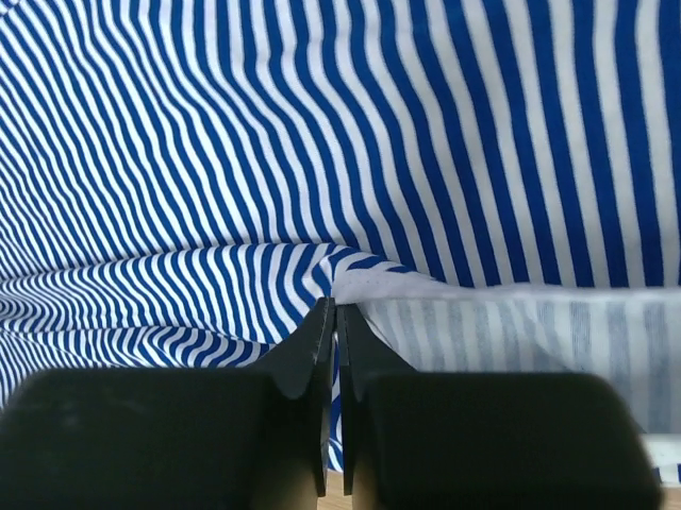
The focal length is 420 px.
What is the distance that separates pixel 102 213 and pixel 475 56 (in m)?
0.202

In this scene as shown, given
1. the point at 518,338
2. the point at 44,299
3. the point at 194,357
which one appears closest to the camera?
the point at 518,338

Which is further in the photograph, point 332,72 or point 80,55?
point 80,55

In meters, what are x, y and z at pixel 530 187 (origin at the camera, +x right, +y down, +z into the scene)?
(0.060, -0.022, 0.133)

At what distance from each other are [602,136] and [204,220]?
0.162 meters

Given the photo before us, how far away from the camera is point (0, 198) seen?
0.843 feet

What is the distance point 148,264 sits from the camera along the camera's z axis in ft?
0.721

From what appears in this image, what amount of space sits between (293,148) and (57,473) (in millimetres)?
144

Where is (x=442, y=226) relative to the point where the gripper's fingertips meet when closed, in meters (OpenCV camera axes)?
(0.039, -0.028, 0.001)

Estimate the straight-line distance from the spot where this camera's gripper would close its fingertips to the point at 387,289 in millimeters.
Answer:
21

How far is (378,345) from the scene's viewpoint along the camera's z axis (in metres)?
0.095

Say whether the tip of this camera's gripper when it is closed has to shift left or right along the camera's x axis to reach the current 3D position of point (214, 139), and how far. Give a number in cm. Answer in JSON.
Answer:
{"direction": "left", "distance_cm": 5.1}

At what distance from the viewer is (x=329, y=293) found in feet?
0.565

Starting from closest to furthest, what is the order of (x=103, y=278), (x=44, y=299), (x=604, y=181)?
(x=604, y=181)
(x=103, y=278)
(x=44, y=299)

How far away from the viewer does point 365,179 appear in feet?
0.505

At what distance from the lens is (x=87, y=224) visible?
0.234m

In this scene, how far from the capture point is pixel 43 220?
0.819 feet

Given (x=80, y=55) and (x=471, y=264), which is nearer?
(x=471, y=264)

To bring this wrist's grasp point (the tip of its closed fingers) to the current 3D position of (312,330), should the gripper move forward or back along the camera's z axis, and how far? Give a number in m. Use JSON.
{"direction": "back", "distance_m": 0.044}

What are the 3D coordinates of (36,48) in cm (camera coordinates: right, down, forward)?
(-14.4, -9.7, 19.4)

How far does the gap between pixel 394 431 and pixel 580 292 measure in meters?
0.129

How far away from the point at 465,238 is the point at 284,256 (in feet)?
0.248

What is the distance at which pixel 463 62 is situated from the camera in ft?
0.405

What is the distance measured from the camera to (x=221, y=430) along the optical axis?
3.2 centimetres

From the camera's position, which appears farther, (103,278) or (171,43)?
(103,278)

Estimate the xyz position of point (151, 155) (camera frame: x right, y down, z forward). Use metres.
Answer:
(-0.089, -0.046, 0.194)

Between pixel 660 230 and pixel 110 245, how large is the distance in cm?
25.2
